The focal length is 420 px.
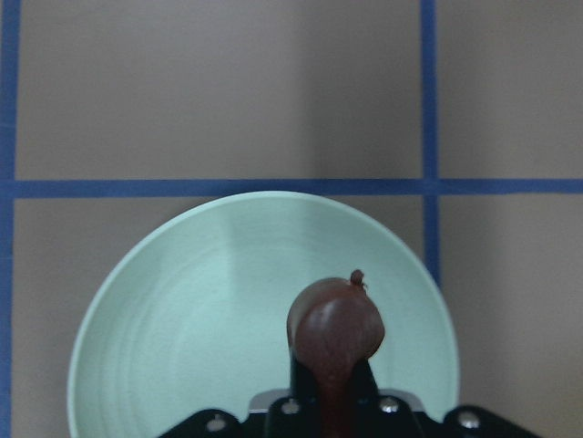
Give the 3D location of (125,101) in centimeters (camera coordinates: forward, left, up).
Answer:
(23.4, 9.4, 6.5)

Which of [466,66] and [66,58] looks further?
[466,66]

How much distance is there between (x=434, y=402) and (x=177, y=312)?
14.9cm

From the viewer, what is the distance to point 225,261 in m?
0.23

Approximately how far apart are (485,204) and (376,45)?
11.6 centimetres

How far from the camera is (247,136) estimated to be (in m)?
0.24

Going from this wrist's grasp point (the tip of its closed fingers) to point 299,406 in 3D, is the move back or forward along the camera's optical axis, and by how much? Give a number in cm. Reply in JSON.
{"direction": "back", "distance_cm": 4.6}

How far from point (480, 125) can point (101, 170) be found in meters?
0.22

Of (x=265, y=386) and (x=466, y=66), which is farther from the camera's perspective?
(x=466, y=66)

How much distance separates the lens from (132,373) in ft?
0.73

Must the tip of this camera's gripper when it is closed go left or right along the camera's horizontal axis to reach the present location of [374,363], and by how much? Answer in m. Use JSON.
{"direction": "right", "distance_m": 0.034}

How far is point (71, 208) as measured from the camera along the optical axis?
22.8 centimetres

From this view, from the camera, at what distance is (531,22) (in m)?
0.26

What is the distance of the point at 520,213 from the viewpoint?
0.846 feet

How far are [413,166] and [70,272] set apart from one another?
20.2 centimetres

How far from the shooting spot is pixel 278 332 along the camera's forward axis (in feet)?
0.77

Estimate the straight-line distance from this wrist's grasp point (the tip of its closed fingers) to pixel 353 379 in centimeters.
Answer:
2.9

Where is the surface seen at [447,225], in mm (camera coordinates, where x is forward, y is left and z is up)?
(252, -91, -5)

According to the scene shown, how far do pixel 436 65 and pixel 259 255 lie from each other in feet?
0.51

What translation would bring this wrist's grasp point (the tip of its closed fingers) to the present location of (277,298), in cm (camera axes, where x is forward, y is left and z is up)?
(7.5, 2.2, 1.3)

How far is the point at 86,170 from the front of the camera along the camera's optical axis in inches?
9.05

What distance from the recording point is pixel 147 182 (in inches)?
9.18

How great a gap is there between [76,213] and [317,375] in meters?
0.16

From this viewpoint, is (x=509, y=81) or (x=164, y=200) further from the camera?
(x=509, y=81)

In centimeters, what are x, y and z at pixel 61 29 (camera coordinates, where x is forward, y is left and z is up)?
(23.1, 12.9, 10.4)
